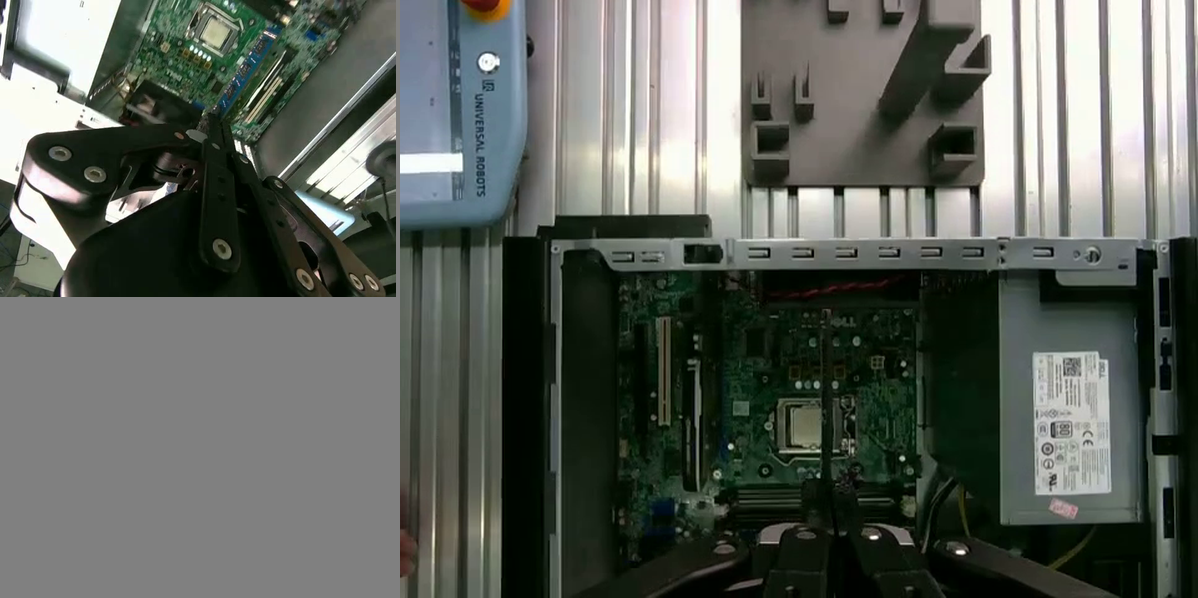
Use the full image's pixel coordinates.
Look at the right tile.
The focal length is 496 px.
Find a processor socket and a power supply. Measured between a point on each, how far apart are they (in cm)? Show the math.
Processor socket: pixel (802, 424), depth ≈ 40.0 cm
Power supply: pixel (1048, 398), depth ≈ 26.8 cm
Gap in the image plane ≈ 14.1 cm
Depth gap = 40.0 - 26.8 = 13.2 cm
Distance = √(gap in the image plane² + depth gap²) = √(14.1² + 13.2²) = 19.3 cm
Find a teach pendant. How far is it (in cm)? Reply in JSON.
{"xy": [458, 112], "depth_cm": 38.1}
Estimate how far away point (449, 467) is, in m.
0.41
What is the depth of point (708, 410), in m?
0.34
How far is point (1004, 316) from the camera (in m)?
0.27
